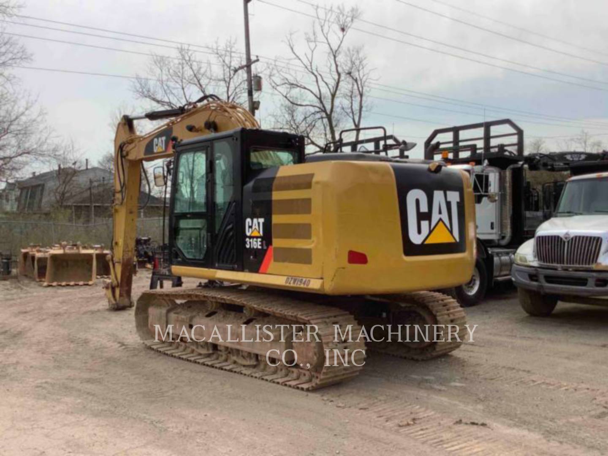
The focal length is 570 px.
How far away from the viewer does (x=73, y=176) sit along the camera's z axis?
117ft

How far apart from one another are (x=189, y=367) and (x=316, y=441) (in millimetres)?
2634

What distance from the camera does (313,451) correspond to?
403cm

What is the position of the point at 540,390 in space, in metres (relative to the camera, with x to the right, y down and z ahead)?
(2.27, 1.56, 5.44)

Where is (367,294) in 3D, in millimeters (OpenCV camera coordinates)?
(629, 663, 5664)

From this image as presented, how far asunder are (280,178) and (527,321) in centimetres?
576

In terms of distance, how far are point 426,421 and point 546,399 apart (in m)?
1.32

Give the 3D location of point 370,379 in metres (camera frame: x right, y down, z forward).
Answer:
(0.69, 1.57, 5.86)

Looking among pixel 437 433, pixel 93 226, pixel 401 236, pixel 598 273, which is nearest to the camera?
pixel 437 433

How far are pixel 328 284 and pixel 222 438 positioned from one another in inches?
60.9

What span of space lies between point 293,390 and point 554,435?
232 centimetres

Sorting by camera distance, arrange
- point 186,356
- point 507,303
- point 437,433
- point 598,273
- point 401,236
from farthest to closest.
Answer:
point 507,303, point 598,273, point 186,356, point 401,236, point 437,433

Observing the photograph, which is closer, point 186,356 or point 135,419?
point 135,419

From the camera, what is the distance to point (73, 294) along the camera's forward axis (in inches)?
505

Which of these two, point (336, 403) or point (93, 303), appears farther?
point (93, 303)

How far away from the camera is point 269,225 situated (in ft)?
18.5

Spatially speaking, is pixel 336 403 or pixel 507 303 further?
pixel 507 303

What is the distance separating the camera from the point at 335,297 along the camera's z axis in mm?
6402

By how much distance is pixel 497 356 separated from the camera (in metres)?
6.86

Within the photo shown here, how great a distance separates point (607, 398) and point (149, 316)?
17.7 feet

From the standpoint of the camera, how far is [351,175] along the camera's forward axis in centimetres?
509

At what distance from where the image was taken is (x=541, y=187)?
13.1m

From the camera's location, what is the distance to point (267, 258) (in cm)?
566
